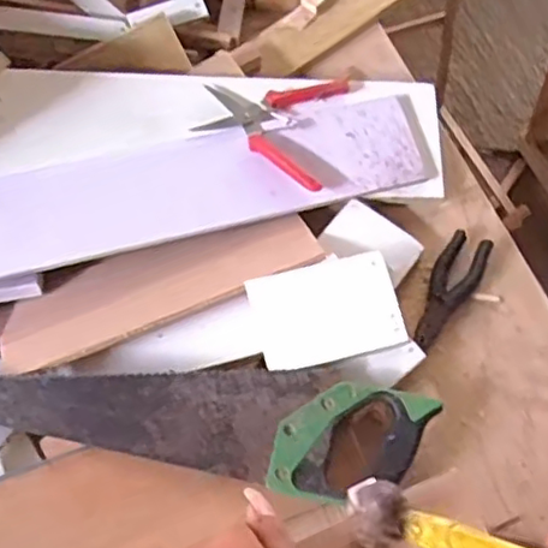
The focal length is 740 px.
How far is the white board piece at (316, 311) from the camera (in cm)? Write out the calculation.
Edge pixels: (257, 335), (398, 299)
Physical size ~ 14.4 cm
Size in the image = sqrt((398 - 257)**2 + (335 - 299)**2) = 146 px
Depth = focal length * physical size / size in the image = 740 * 14.4 / 146 = 73.0 cm
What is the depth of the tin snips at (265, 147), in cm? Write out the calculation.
Edge pixels: (204, 86), (349, 86)
Physical size ~ 16.6 cm
Size in the image = 349 - 204 = 145 px
Depth = focal length * physical size / size in the image = 740 * 16.6 / 145 = 84.7 cm
